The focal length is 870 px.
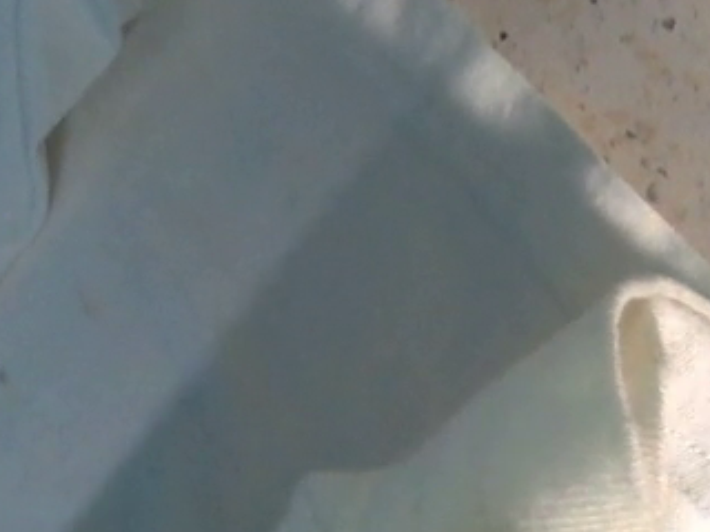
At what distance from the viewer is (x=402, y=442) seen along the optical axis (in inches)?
6.17

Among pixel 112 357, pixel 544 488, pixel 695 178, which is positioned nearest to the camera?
pixel 544 488

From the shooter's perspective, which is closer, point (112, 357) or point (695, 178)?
point (695, 178)

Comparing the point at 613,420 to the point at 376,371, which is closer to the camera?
the point at 613,420

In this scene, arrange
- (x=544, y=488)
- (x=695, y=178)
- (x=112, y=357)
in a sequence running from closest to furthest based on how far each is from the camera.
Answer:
(x=544, y=488) < (x=695, y=178) < (x=112, y=357)

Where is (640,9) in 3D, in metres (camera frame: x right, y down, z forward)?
(0.044, -0.039, 0.134)

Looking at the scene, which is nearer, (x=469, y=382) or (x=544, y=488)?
(x=544, y=488)

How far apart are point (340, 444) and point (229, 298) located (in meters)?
0.035

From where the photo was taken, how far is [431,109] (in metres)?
0.148

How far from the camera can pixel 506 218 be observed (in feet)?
0.477

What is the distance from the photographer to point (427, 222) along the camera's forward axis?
0.151 m

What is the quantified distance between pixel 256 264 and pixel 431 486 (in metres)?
0.090

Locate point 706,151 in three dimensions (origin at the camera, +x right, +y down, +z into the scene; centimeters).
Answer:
(5.4, -1.7, 13.3)

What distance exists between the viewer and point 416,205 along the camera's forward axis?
0.151 meters

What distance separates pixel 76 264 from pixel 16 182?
22 millimetres

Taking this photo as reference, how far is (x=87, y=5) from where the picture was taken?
0.563 feet

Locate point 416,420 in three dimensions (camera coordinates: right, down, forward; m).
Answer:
(0.011, 0.028, 0.155)

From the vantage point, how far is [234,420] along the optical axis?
6.69 inches

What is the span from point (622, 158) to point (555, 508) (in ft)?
0.247

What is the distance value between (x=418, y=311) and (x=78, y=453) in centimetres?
8.4

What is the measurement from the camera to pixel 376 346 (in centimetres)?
15.7

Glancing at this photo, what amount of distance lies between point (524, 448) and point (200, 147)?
0.105m

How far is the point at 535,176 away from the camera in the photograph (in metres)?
0.143
